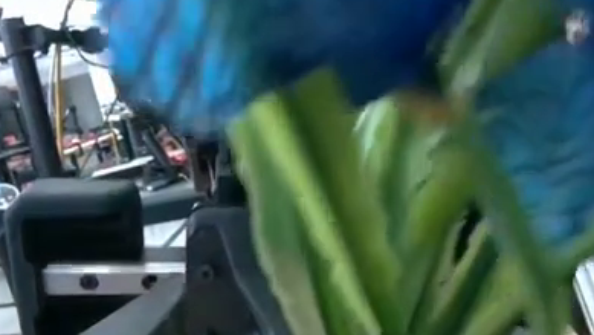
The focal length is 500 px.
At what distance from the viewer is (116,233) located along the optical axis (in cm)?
16.1

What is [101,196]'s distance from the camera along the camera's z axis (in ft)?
0.507

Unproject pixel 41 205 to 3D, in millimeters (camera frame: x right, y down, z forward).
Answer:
(-81, 12, 149)

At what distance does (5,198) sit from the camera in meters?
1.457

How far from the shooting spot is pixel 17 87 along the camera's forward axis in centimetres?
98.6

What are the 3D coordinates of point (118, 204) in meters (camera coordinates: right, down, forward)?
(-0.059, 0.012, 0.157)

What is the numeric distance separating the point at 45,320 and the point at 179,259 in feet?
0.163

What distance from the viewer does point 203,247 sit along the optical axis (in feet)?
0.464

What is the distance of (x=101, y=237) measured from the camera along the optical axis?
0.160m

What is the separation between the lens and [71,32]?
1.046 m

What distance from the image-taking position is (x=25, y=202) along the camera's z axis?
14.7 centimetres

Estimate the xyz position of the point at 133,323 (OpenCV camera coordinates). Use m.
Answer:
(-0.026, 0.025, 0.076)

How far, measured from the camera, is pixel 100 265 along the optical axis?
0.161 m
